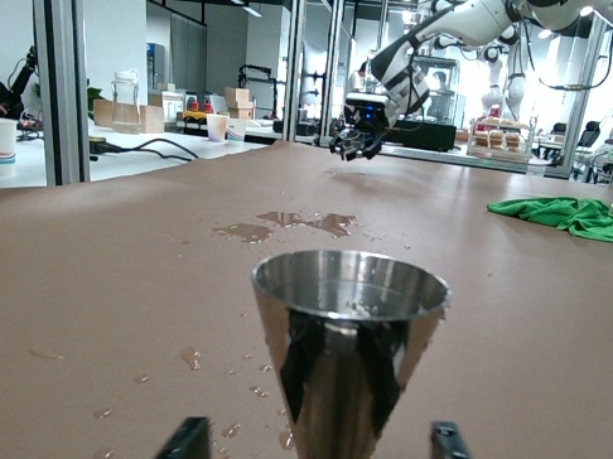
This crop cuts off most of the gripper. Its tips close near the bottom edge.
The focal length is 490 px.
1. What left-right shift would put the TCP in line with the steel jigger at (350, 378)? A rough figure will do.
right: 1 centimetre
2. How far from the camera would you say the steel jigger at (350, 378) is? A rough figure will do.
12 centimetres
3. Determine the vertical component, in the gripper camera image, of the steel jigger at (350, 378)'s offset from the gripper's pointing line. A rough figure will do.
up: 4 centimetres
